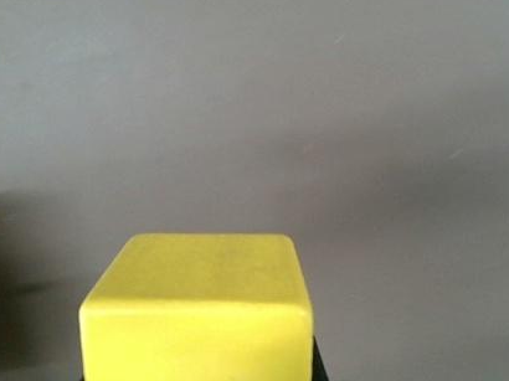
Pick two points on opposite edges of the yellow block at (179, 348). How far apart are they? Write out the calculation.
Real size ≈ 5.0 cm
Opposite edges: (83, 359), (312, 335)
Size in the image = √((312 - 83)² + (359 - 335)²) = 230 px
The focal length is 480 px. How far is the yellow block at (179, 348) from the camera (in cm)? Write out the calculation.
Distance from the camera = focal length · real size / size in the image = 480 · 5.0 / 230 = 10.4 cm
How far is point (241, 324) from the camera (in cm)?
10.2
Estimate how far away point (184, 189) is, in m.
0.431
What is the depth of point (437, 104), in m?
0.413
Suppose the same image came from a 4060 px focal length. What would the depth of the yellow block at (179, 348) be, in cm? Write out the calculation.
Distance from the camera = focal length · real size / size in the image = 4060 · 5.0 / 230 = 88.3 cm
